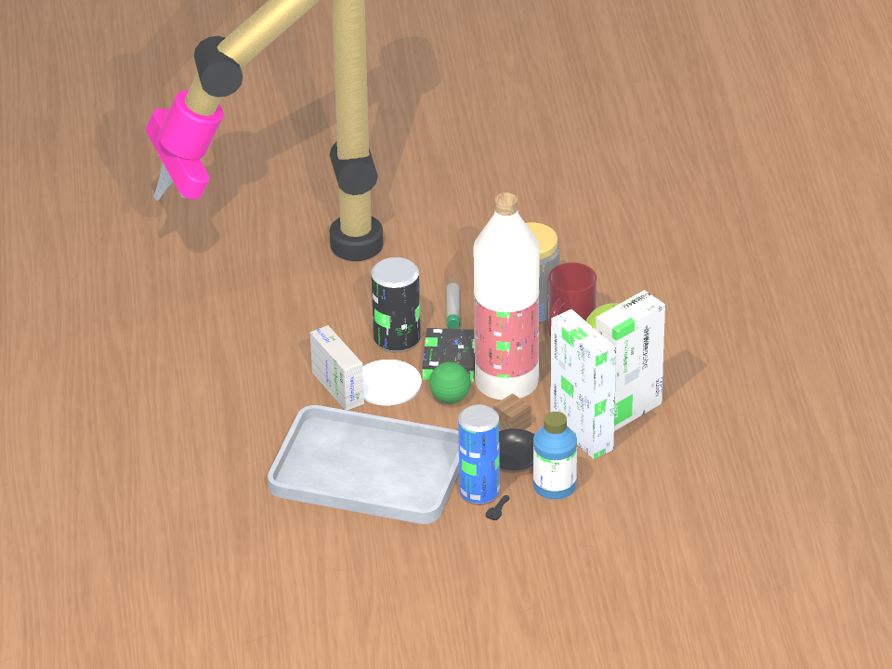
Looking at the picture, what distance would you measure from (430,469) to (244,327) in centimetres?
40.5

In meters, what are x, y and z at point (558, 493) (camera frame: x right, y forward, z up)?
(0.149, 4.394, -0.210)

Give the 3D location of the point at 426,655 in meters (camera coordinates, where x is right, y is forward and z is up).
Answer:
(-0.024, 4.178, -0.403)

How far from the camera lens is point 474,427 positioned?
4.311 meters

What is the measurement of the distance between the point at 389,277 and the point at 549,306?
23.3 cm

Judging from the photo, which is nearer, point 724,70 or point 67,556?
point 67,556

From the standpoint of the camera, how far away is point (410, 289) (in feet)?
15.010

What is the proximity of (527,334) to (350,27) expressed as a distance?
0.489 metres

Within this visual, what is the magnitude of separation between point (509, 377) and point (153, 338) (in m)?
0.519

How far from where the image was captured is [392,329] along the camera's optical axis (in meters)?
4.611

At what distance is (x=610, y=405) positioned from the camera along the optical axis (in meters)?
4.419

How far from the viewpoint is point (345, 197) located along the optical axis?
4748 mm

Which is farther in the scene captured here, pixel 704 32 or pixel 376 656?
pixel 704 32

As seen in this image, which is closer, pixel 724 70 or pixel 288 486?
pixel 288 486

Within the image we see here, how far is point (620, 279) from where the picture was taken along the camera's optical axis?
4760 millimetres

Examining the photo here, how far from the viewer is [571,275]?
465.1cm

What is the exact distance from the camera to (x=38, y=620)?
4.237 meters
